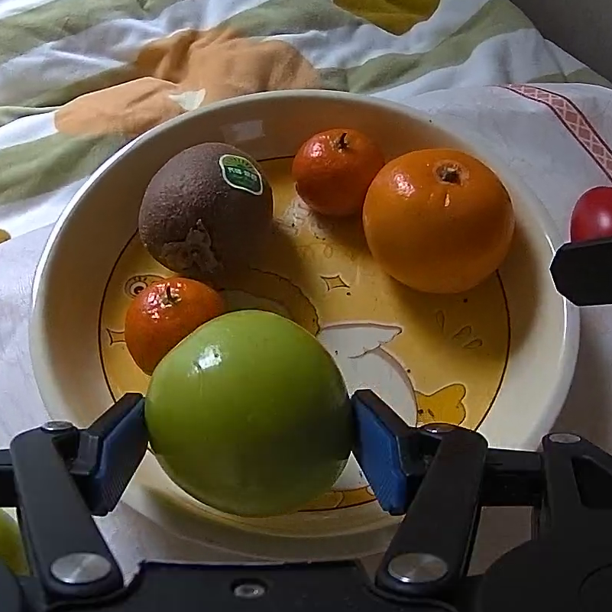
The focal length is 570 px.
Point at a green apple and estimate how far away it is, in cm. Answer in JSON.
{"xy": [247, 412], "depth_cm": 12.3}
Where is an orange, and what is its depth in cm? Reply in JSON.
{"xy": [438, 212], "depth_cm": 18.8}
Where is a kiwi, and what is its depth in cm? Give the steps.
Location: (205, 212)
Edge pixels: (153, 177), (260, 245)
Size in the image = sqrt((260 - 153)**2 + (245 - 177)**2) = 127 px
Real size ~ 4.8 cm
Depth = focal length * real size / size in the image = 570 * 4.8 / 127 = 21.5 cm
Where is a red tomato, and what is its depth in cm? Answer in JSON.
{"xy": [603, 212], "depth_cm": 14.2}
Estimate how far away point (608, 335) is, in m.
0.21
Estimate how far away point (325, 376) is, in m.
0.13
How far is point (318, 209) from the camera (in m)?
0.24
